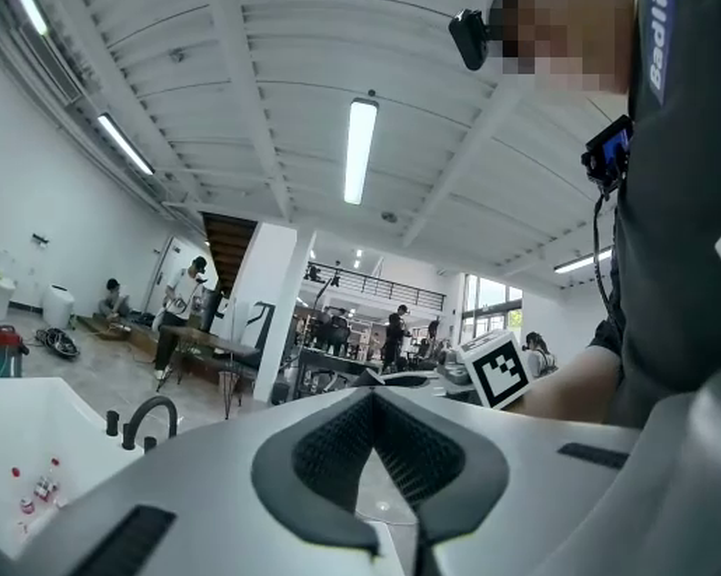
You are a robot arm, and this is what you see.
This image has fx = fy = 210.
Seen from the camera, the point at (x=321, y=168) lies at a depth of 2315 mm.
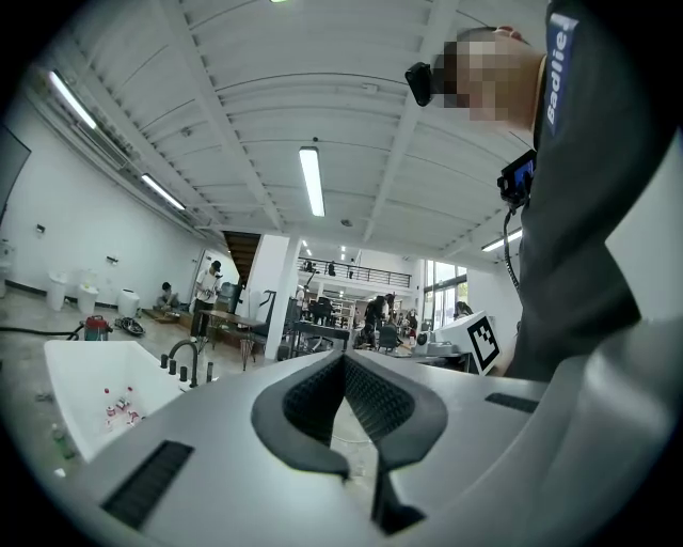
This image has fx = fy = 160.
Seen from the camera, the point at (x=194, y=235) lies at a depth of 4135 mm.
